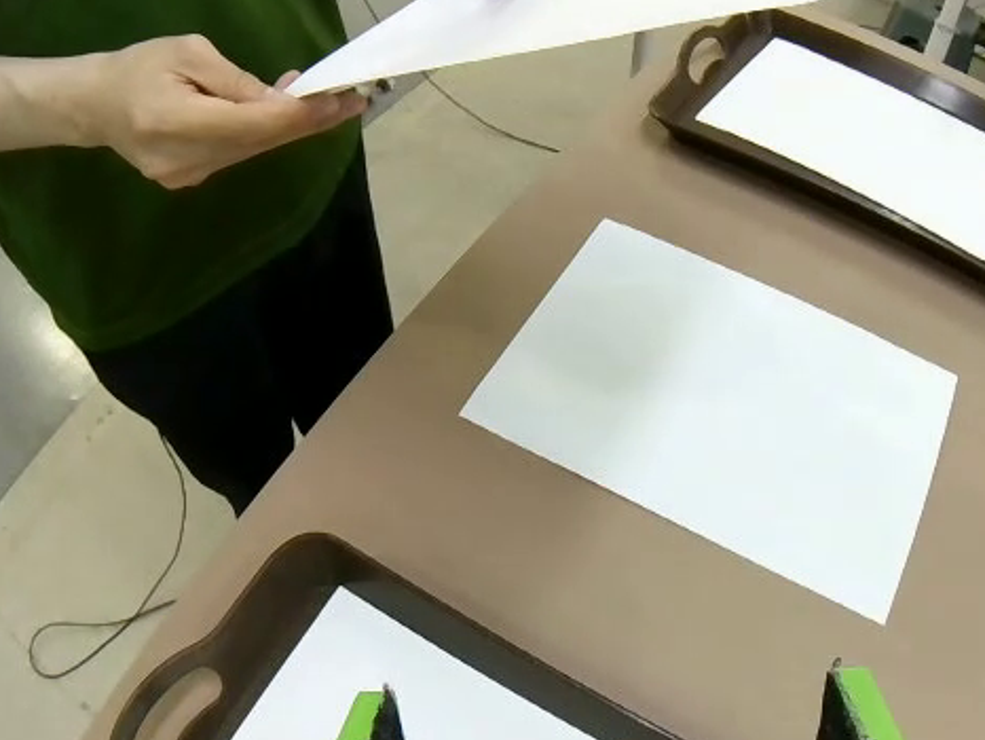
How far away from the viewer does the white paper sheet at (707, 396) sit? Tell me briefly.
The distance between the lens and the white paper sheet at (707, 396) is 50.1 cm.
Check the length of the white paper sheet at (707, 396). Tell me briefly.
The physical length of the white paper sheet at (707, 396) comes to roughly 29.5 cm.
